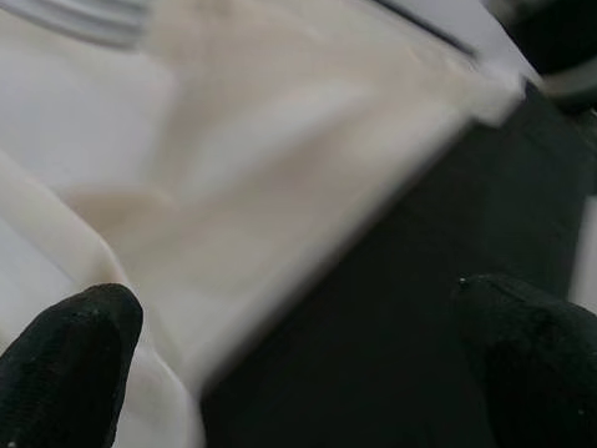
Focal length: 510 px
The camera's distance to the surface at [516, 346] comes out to 8 centimeters.
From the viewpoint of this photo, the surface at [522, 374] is 8 centimeters away.
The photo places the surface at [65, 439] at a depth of 6 centimeters.
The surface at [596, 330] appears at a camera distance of 7 centimeters.
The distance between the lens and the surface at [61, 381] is 7 centimeters.
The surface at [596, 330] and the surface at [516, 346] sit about 1 centimeter from each other.
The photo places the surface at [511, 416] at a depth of 8 centimeters.
